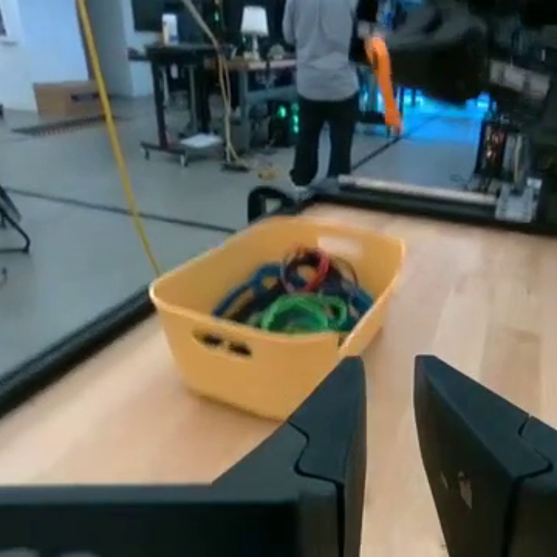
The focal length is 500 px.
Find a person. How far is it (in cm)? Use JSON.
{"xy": [324, 78], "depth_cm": 299.6}
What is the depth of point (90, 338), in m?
0.405
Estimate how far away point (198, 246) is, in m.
2.765
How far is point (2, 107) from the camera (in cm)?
544.0
